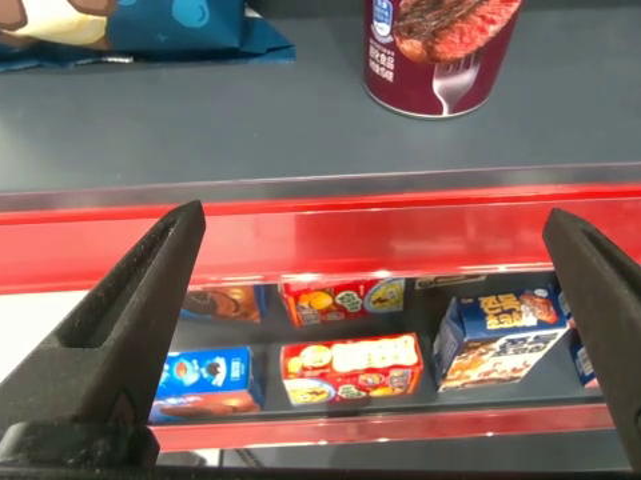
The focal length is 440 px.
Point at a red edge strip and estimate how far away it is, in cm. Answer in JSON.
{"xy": [492, 422], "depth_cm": 50.2}
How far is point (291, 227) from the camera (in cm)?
19.6
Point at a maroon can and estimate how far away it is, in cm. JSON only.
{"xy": [438, 39], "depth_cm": 18.0}
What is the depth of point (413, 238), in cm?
20.0
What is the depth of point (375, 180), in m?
0.193
